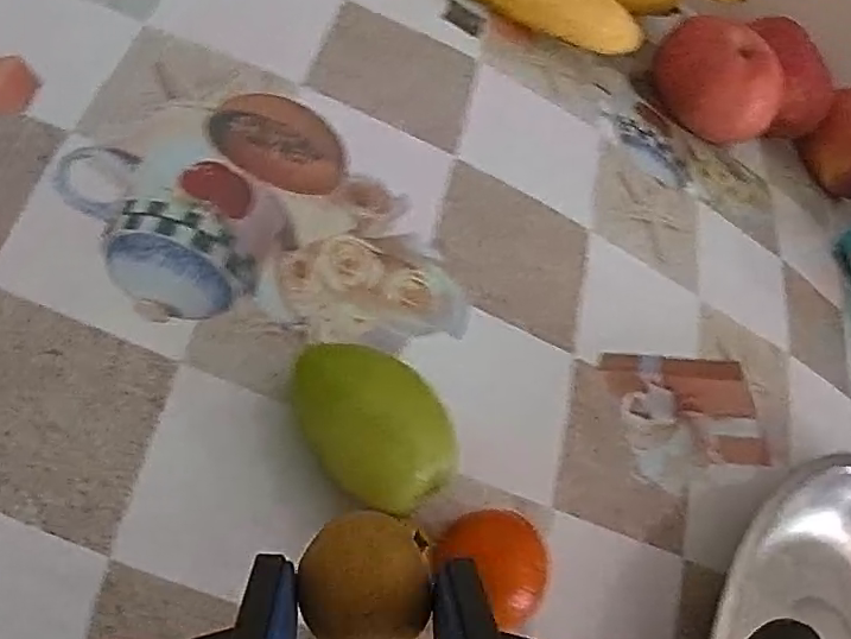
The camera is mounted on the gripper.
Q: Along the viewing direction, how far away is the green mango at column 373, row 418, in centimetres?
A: Roughly 19.2 centimetres from the viewpoint.
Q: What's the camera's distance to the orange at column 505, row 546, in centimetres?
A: Around 19.9 centimetres.
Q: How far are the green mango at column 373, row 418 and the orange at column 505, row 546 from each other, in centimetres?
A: That's roughly 5.3 centimetres.
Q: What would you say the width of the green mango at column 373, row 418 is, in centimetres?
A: That'd be about 3.6 centimetres.
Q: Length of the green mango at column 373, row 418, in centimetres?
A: 5.3 centimetres.
